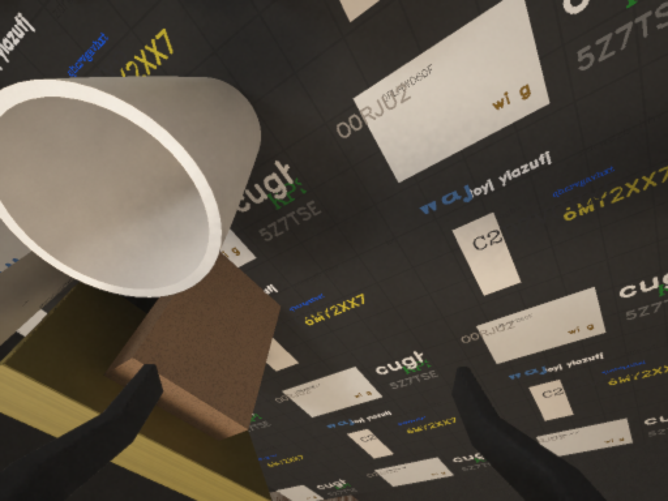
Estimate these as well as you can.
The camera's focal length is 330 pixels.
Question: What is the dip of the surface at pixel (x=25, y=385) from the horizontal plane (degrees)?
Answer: 39°

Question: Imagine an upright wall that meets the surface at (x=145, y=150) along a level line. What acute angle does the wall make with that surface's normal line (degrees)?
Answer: 83°

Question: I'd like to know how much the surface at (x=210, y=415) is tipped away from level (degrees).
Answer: 1°

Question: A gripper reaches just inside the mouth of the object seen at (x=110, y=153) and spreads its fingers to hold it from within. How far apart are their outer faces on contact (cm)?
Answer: 8 cm

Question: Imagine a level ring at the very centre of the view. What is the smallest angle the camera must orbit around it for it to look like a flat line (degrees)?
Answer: 55°

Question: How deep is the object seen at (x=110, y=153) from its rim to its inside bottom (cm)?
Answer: 12 cm

